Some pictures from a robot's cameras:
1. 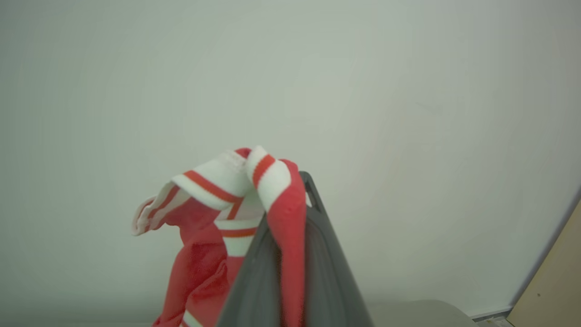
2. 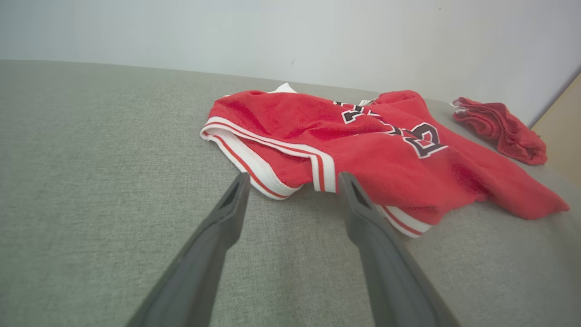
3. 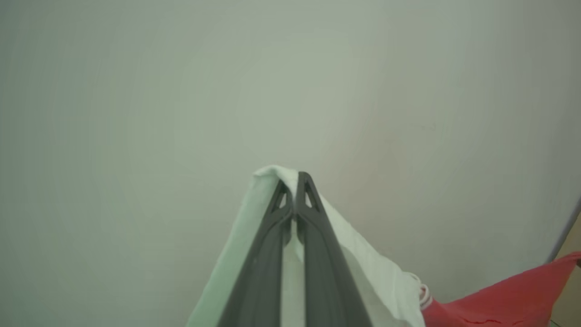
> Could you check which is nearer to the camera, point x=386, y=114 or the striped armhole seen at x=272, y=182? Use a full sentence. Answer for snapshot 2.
Between point x=386, y=114 and the striped armhole seen at x=272, y=182, the one that comes first in depth is the striped armhole seen at x=272, y=182.
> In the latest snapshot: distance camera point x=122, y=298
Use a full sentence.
The distance from the camera to point x=122, y=298 is 0.415 m.
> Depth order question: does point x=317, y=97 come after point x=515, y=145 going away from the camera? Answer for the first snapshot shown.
no
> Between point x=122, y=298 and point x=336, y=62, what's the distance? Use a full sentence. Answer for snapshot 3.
The segment joining point x=122, y=298 and point x=336, y=62 has a length of 0.629 m.
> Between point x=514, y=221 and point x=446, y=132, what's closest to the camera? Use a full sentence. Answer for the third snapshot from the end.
From the camera's viewpoint, the closer of point x=514, y=221 and point x=446, y=132 is point x=446, y=132.
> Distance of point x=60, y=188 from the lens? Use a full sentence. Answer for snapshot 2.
The range from the camera to point x=60, y=188 is 0.150 m.
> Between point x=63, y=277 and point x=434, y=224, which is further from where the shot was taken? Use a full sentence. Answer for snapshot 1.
Of point x=434, y=224 and point x=63, y=277, the one farther from the camera is point x=434, y=224.
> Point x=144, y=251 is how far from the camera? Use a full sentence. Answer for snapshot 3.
The z-distance from the camera to point x=144, y=251 is 0.407 m.
